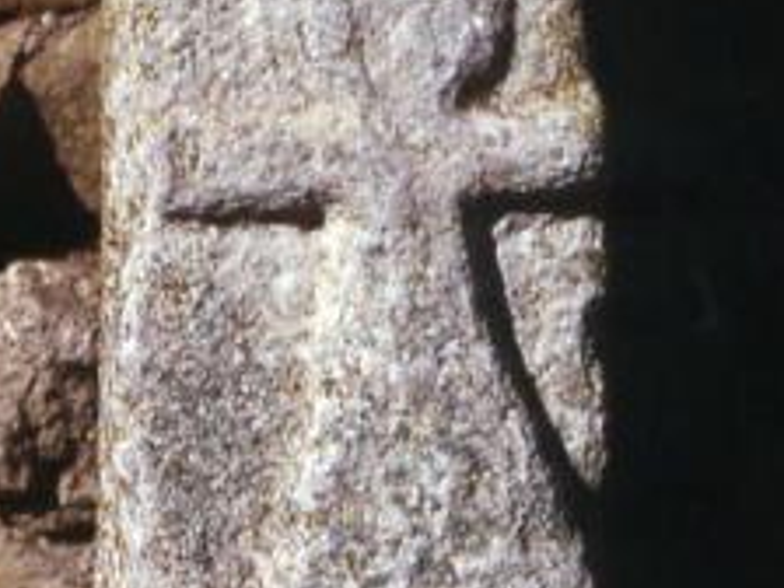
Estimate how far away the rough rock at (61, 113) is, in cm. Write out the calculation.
Edges: (88, 12), (88, 214)
Physical size ~ 19.5 cm
Size in pixels = 214 - 12 = 202 px
Focal length ~ 3150 px
Depth = focal length * physical size / size in pixels = 3150 * 19.5 / 202 = 304.1 cm
